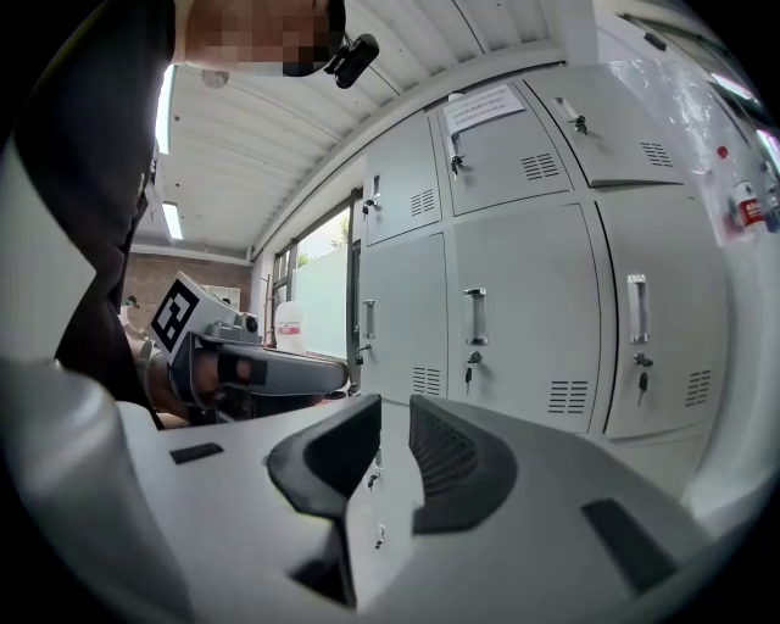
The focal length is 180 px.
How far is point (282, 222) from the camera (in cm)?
262.0
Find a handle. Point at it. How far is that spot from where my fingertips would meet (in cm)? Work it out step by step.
Where the fingertips would meet: at (382, 393), depth: about 10.7 cm
Handle: at (475, 317), depth: about 34.0 cm
Forward = object depth - fingertip depth = 34.0 - 10.7 = 23.3 cm
Right of the fingertips: about 16.6 cm
Down from the fingertips: about -3.2 cm
Distance = sqrt(forward^2 + right^2 + down^2) = sqrt(23.3^2 + 16.6^2 + (-3.2)^2) = 28.8 cm
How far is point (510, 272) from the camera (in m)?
0.306
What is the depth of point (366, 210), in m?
0.577
